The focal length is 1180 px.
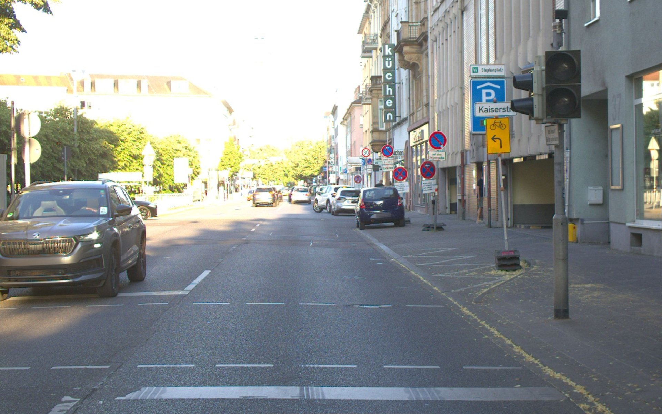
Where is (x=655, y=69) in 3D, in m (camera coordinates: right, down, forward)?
(5.80, -2.35, 20.98)

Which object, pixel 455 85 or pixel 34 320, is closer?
pixel 34 320

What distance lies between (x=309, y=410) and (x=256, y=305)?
711 cm

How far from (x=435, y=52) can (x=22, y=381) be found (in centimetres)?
5045

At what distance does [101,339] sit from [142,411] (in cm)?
381

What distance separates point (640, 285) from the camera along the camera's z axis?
16.1 m

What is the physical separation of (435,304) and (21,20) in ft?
52.0

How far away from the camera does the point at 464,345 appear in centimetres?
1150

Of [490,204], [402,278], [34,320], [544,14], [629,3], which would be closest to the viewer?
[34,320]

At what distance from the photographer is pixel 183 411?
8055 millimetres

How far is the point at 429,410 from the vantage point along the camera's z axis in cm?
819

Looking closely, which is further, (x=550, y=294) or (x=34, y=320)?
(x=550, y=294)

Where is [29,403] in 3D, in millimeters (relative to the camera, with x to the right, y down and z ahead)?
(-2135, 1423, 8435)

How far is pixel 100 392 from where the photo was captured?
8.83 m

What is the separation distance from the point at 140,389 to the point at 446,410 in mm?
2362

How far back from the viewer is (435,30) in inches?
2198

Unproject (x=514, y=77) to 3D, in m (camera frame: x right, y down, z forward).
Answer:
(5.29, -3.55, 33.70)

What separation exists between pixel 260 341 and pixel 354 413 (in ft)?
12.4

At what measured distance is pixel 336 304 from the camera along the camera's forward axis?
50.3ft

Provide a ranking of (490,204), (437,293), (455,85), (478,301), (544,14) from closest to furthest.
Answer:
(478,301)
(437,293)
(544,14)
(490,204)
(455,85)

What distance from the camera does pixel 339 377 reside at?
9.51 meters

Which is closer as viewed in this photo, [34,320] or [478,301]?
[34,320]

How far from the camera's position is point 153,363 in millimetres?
10304
